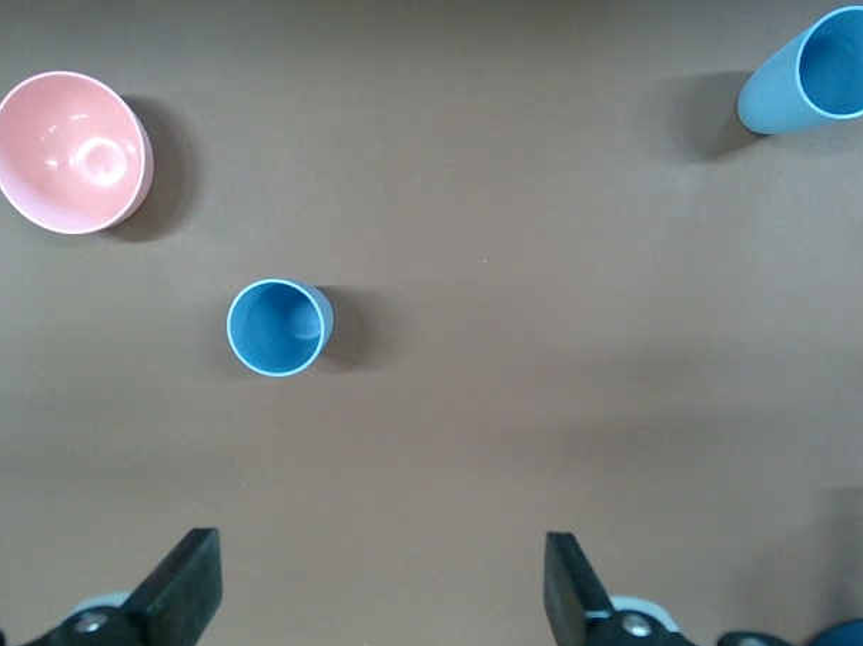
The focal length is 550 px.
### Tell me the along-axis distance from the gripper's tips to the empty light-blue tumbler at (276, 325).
0.371 m

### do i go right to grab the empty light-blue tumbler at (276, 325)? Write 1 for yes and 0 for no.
0

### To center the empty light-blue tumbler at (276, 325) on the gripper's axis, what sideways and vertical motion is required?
left by 0.127 m; up by 0.035 m

